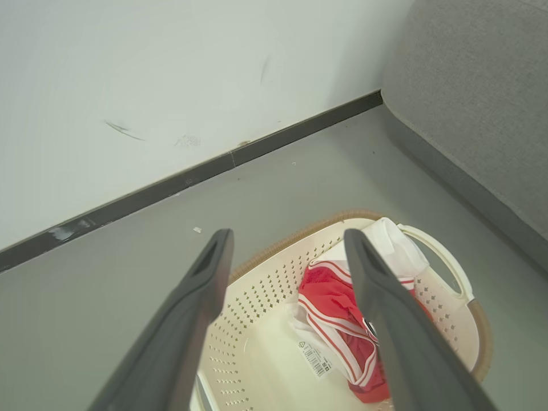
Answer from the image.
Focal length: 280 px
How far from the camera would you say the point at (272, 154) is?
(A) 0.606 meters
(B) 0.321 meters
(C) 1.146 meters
(A) 0.606 meters
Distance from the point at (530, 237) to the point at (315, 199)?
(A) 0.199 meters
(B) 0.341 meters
(B) 0.341 meters
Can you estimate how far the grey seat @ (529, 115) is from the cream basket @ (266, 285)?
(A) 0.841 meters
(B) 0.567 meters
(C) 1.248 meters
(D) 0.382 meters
(D) 0.382 meters
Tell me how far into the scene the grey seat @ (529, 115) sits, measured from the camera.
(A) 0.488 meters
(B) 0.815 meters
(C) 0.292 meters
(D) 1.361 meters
(C) 0.292 meters
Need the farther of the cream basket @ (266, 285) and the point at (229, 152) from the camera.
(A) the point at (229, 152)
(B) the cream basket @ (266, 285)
(A) the point at (229, 152)
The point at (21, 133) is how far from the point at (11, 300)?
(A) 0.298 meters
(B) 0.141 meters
(A) 0.298 meters
